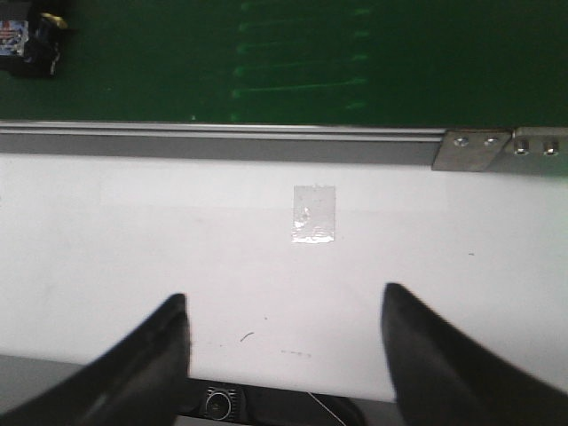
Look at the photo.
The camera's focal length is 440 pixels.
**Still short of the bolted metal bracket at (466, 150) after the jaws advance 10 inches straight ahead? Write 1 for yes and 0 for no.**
0

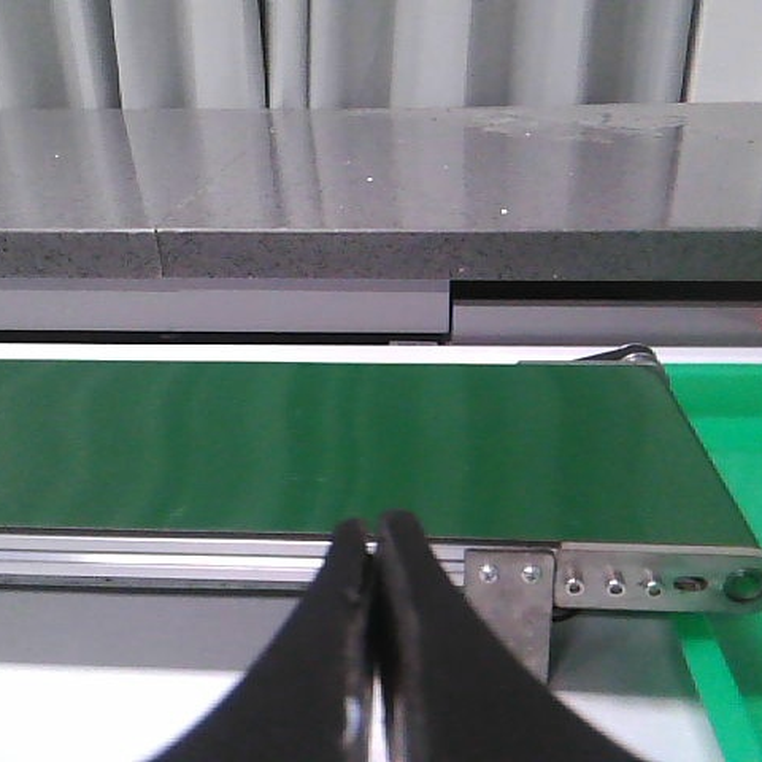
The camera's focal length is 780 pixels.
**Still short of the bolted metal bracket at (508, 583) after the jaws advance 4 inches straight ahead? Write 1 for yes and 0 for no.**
1

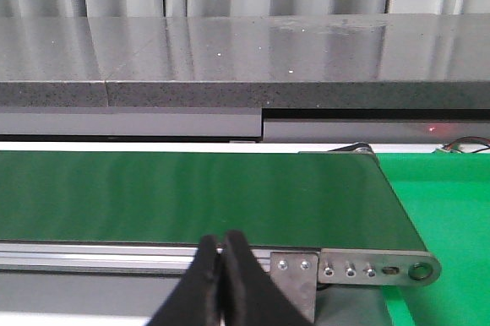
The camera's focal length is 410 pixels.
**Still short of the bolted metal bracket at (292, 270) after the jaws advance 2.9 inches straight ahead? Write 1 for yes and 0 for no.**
1

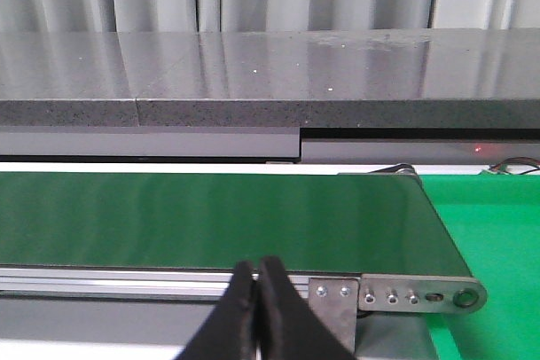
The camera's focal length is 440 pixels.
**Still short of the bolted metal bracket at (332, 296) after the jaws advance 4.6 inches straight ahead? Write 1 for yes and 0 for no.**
1

